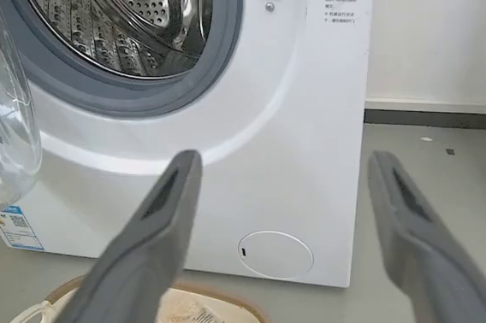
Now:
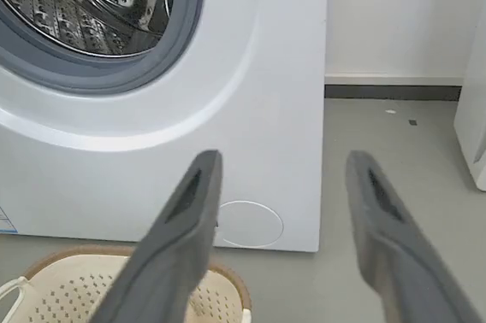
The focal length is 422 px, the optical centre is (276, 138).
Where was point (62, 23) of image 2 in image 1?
[99, 42]
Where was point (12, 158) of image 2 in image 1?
[42, 176]
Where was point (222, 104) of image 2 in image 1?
[255, 132]
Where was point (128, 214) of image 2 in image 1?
hidden
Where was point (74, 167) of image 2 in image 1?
[102, 189]
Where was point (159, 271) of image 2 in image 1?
on the gripper
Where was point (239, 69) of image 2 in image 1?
[274, 96]
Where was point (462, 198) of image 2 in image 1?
out of view
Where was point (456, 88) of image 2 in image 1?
out of view
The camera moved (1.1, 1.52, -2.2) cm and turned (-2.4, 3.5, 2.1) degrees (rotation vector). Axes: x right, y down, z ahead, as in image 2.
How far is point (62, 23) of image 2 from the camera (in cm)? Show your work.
Match in image 1: (99, 42)
Lens distortion: small
Corrected for the turn = (99, 42) rotated by (2.4, -3.5, -2.1) degrees = (62, 27)
Disparity in y = 27 - 23 = 4 px, too small to triangulate
Estimated depth: about 79.2 cm
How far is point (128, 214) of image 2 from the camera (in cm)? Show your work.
Match in image 1: hidden, so can't triangulate
Estimated depth: about 67.5 cm
